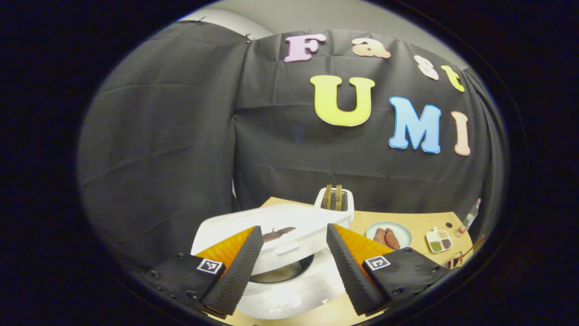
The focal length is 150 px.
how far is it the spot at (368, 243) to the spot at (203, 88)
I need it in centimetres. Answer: 103.1
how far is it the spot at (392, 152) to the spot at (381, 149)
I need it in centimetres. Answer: 6.8
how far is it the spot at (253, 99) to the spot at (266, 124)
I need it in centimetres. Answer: 24.2
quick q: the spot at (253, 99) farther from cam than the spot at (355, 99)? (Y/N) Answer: Y
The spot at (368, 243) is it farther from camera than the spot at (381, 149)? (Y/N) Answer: N
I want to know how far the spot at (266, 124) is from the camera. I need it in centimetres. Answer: 85.3
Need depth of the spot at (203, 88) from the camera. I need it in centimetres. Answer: 65.6
